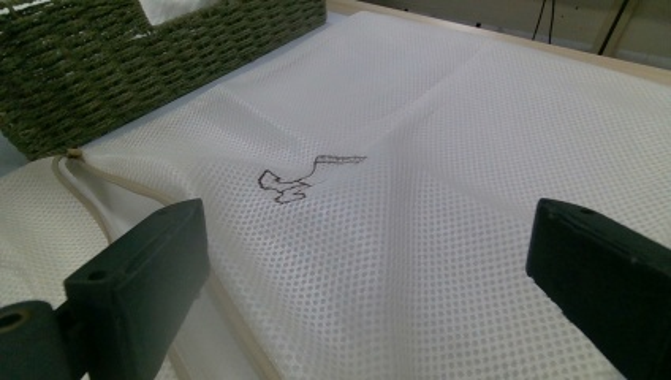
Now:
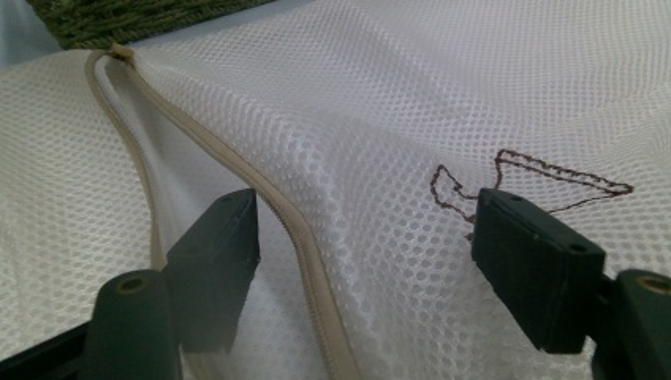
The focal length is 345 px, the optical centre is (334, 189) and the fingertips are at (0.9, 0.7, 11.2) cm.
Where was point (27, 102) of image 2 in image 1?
[14, 197]
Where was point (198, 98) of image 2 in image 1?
[126, 167]
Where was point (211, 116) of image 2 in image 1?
[133, 173]
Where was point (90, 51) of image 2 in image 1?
[53, 157]
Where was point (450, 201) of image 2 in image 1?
[270, 186]
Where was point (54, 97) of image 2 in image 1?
[32, 190]
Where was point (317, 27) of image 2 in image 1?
[205, 110]
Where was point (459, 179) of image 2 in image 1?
[279, 175]
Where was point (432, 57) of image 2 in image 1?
[277, 113]
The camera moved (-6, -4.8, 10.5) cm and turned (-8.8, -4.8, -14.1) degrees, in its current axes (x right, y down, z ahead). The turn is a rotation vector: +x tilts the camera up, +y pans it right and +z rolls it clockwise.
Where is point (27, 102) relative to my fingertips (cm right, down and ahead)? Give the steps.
Match in image 1: (14, 197)
Lens distortion: small
With the camera's turn undone = (14, 197) rotated by (8.8, 4.8, 14.1) degrees = (70, 74)
Disparity in x = 70 − 27 = 43 px
Pixels from centre = 70 − 334 = -264 px
Depth = (focal length × move right − pixels from centre × move ahead) / disparity = (345 × (-6) − (-264) × 10.5) / 43 = (-2070 − (-2772)) / 43 = 702 / 43 = 16.3 cm
Right of the camera ≈ -14.7 cm
Down from the camera ≈ -4.2 cm
Offset = (right, down, depth) − fingertips = (-14.7, -4.2, 16.3) − (0.9, 0.7, 11.2) = (-15.6, -4.9, 5.1) cm
Is that point where the fingertips would close? no
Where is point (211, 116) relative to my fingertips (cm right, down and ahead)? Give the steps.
Match in image 1: (133, 173)
Lens distortion: small
With the camera's turn undone = (133, 173) rotated by (8.8, 4.8, 14.1) degrees = (181, 77)
Disparity in y = 77 − 116 = -39 px
Pixels from centre = 77 − 189 = -112 px
Depth = (focal length × move down − pixels from centre × move ahead) / disparity = (345 × (-4.8) − (-112) × 10.5) / (-39) = (-1656 − (-1176)) / (-39) = -480 / (-39) = 12.3 cm
Right of the camera = (x − centre x) × depth / focal length = (211 − 334) × 12.3 / 345 = -4.4 cm
Down from the camera = (y − centre y) × depth / focal length = (116 − 189) × 12.3 / 345 = -2.6 cm
Offset = (right, down, depth) − fingertips = (-4.4, -2.6, 12.3) − (0.9, 0.7, 11.2) = (-5.3, -3.3, 1.1) cm
Is that point where the fingertips would close? no
